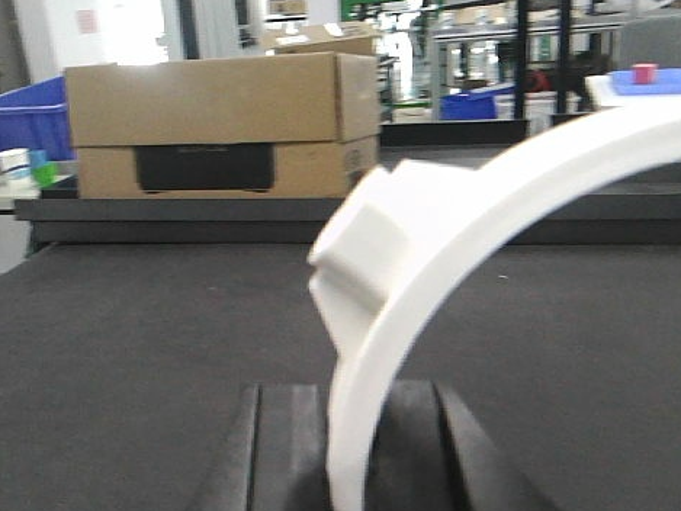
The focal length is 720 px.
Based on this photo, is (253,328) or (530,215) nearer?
(530,215)

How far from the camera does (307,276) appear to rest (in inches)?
38.84

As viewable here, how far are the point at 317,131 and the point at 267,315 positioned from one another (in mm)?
307

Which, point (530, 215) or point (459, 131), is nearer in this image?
point (530, 215)

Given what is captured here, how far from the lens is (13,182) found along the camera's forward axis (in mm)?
1717

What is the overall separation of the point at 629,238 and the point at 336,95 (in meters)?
0.454

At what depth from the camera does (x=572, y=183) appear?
0.272ft

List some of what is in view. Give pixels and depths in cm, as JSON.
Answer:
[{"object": "PVC pipe", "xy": [462, 206], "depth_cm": 8.7}, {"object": "blue bin", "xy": [16, 124], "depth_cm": 176.8}]

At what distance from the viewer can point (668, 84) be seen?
2025mm

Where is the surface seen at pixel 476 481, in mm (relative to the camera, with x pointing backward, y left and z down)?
(-85, -16, 26)

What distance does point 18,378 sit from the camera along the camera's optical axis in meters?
0.821

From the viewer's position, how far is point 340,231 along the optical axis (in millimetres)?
93

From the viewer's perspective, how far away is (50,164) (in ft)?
5.628

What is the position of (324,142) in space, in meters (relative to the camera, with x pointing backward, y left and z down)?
(-1.060, 0.024, -0.167)

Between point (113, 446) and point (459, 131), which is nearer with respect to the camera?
point (113, 446)

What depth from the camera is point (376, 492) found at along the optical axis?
8.7 cm

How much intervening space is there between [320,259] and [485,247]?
0.073 ft

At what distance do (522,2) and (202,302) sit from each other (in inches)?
49.75
